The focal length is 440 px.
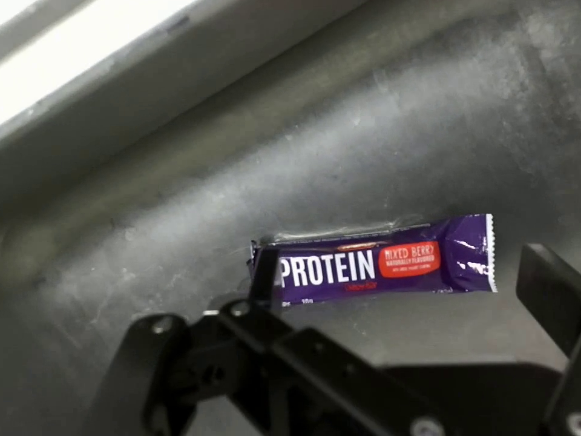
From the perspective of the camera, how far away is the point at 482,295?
26.9cm

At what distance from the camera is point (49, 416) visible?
27.3cm

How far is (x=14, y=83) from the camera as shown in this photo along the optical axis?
141mm

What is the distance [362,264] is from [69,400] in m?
0.20

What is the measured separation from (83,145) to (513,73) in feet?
0.72

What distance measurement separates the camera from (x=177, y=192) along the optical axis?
0.27 metres

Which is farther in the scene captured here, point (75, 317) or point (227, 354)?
point (75, 317)

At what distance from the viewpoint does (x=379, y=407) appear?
0.242ft

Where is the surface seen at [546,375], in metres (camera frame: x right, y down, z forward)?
(0.052, 0.032, 0.087)

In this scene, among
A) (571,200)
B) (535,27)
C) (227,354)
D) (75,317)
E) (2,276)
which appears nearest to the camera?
(227,354)

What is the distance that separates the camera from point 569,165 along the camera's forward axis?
0.24 meters

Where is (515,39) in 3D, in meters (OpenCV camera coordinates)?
(0.120, -0.095, 0.228)

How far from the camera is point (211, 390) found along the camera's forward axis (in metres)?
0.11

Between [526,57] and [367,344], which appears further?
[367,344]

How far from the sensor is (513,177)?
24.8cm

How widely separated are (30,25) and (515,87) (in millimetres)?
225

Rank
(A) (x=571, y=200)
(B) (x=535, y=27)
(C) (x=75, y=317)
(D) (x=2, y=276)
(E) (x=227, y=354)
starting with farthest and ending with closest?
(C) (x=75, y=317)
(D) (x=2, y=276)
(A) (x=571, y=200)
(B) (x=535, y=27)
(E) (x=227, y=354)

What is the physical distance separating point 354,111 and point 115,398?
202 millimetres

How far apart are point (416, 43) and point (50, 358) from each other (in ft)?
0.94

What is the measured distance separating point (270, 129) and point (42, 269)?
0.17 meters

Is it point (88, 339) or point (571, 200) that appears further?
point (88, 339)

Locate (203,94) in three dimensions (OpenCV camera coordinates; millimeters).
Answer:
(-43, -62, 223)

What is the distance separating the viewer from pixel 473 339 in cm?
27.7
